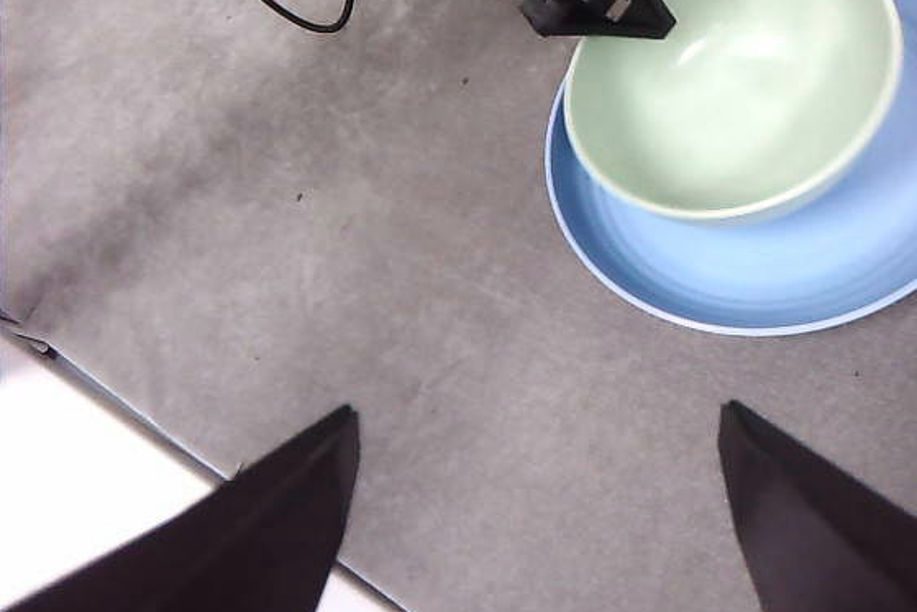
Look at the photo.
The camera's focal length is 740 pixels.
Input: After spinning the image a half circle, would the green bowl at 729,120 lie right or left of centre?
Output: left
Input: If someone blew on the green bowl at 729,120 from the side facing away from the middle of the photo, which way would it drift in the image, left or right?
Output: left
